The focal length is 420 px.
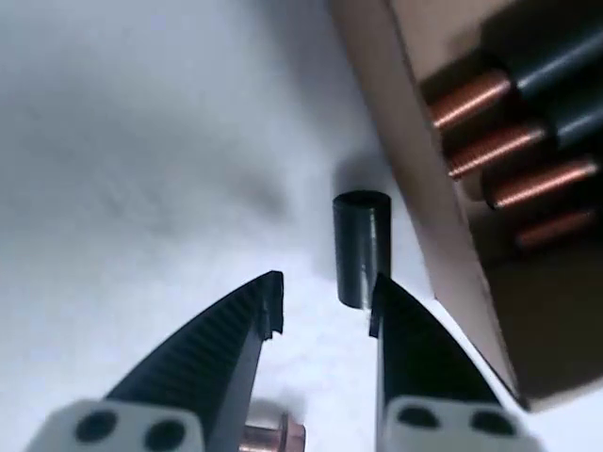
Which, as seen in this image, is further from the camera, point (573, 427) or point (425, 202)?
point (573, 427)

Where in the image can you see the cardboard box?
[391, 94]

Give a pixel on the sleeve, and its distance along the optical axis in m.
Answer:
(363,249), 0.131 m

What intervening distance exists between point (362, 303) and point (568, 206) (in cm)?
8.1

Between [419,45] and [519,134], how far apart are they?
41 millimetres

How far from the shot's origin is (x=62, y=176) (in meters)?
0.13

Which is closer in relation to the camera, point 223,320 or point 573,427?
point 223,320

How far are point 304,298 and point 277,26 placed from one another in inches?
3.48

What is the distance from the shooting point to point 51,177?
5.19 inches

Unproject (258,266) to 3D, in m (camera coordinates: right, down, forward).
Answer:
(-0.018, 0.014, 0.146)

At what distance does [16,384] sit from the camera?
156 mm

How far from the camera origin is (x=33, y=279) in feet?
0.47

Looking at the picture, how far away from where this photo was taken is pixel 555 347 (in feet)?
0.38

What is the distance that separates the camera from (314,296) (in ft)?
0.50

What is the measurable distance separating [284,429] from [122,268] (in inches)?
3.54

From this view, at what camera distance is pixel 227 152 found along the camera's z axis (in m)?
0.13

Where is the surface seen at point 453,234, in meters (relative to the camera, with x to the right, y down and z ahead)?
(0.036, 0.002, 0.108)

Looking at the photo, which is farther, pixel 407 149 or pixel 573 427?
pixel 573 427

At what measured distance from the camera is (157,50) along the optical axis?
4.85 inches
